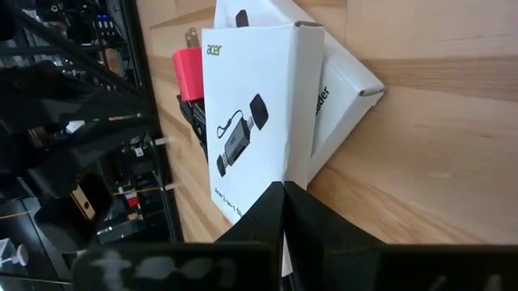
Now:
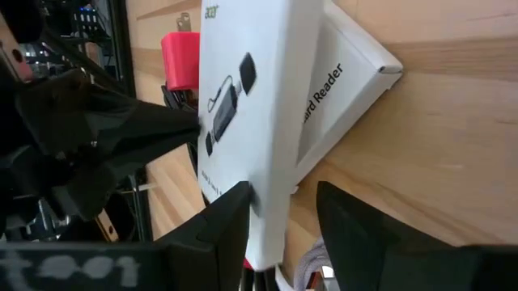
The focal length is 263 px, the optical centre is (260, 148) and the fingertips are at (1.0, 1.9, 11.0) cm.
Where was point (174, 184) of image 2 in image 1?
[196, 184]
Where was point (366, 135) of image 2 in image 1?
[361, 144]
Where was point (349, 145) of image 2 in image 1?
[347, 153]
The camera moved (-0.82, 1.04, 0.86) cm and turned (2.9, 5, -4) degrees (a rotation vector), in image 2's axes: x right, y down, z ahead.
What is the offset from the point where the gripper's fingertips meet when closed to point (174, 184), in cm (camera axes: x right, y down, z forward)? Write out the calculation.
Match in image 1: (196, 184)
Lens distortion: small
With the camera's turn undone = (196, 184) rotated by (-2.9, -5, 4) degrees = (168, 193)
Disparity in y = 193 - 184 = 9 px, too small to triangulate
Depth by eye ~ 29.3 cm
Right of the camera = (x - centre x) * depth / focal length = (174 - 260) * 29.3 / 263 = -9.6 cm
Down from the camera = (y - centre y) * depth / focal length = (184 - 148) * 29.3 / 263 = 4.0 cm
From the fingertips = (right, down, depth) - fingertips = (-9.6, 4.0, 29.3) - (1.0, 1.9, 11.0) = (-10.6, 2.1, 18.3) cm
Would closing now pinch that exact spot? no
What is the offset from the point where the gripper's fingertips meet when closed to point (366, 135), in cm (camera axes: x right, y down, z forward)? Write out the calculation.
Match in image 1: (361, 144)
Lens distortion: small
With the camera's turn undone = (361, 144) rotated by (-2.9, -5, 4) degrees = (335, 163)
Disparity in x = 335 - 366 = -31 px
Pixels from centre = 335 - 260 = 75 px
Depth = (focal length * move right - pixels from centre * move ahead) / disparity = (263 * (-0.82) - 75 * 0.86) / (-31) = (-215.66 - 64.5) / (-31) = -280.16 / (-31) = 9.0 cm
Right of the camera = (x - centre x) * depth / focal length = (366 - 260) * 9.0 / 263 = 3.6 cm
Down from the camera = (y - centre y) * depth / focal length = (135 - 148) * 9.0 / 263 = -0.4 cm
From the fingertips = (right, down, depth) - fingertips = (3.6, -0.4, 9.0) - (1.0, 1.9, 11.0) = (2.6, -2.3, -2.0) cm
Would closing now pinch that exact spot? no
